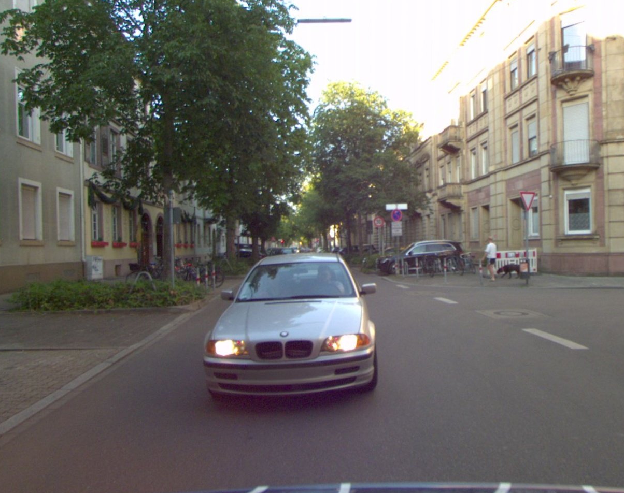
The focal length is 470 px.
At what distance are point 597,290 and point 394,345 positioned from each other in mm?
11089

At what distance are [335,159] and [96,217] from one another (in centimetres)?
1907

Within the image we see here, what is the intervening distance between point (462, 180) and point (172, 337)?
77.5 ft

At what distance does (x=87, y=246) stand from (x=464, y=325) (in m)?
18.0

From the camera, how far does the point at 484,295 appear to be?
46.0 ft

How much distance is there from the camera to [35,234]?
58.3 ft

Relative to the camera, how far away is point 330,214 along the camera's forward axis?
5442 centimetres

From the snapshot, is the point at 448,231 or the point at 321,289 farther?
the point at 448,231

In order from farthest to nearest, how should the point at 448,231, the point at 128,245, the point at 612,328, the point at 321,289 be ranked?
the point at 448,231, the point at 128,245, the point at 612,328, the point at 321,289

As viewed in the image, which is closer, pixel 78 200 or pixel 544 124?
pixel 544 124

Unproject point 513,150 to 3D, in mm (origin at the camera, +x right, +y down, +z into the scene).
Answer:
(10083, -4741, 22596)

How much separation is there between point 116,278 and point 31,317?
13029 millimetres

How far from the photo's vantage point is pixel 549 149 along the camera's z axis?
18.7m

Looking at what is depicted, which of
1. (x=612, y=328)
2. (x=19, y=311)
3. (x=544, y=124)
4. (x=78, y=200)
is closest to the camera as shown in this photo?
(x=612, y=328)

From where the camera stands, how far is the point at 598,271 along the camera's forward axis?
56.3 feet

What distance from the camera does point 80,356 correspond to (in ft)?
25.8

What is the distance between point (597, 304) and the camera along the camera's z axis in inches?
442

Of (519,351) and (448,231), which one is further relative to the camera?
(448,231)

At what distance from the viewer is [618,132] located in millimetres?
16768

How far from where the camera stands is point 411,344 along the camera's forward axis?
7508 mm

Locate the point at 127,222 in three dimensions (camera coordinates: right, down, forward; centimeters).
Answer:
(-986, -130, 2659)

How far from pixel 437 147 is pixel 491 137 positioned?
1038 centimetres

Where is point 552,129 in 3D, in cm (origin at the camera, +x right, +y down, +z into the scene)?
(997, -478, 1863)
